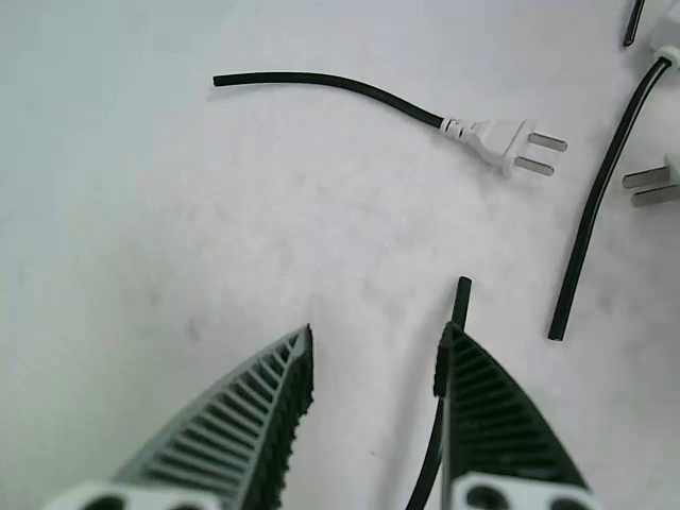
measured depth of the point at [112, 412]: 209 mm
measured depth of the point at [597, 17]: 232 mm
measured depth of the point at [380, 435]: 181 mm
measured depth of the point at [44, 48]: 323 mm
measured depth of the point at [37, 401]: 219 mm
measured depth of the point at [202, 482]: 75 mm
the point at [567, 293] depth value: 182 mm
